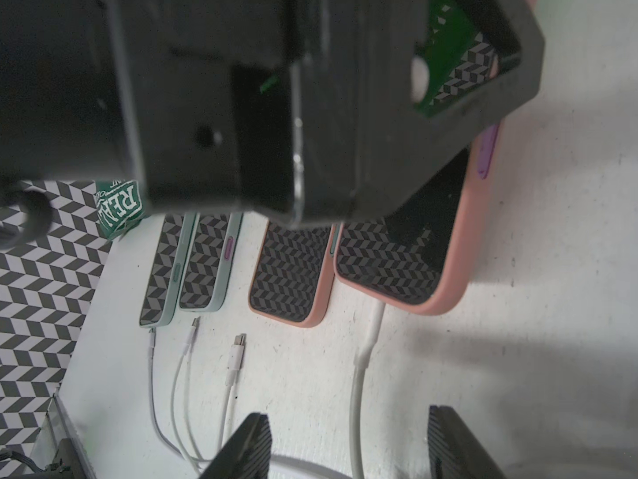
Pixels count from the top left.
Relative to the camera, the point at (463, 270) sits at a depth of 3.9 inches.
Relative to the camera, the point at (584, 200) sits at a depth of 4.4 inches.
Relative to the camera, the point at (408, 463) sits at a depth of 4.8 inches.
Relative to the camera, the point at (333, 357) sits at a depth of 6.3 inches.
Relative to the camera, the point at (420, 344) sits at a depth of 5.2 inches.
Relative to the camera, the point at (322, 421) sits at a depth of 6.0 inches.
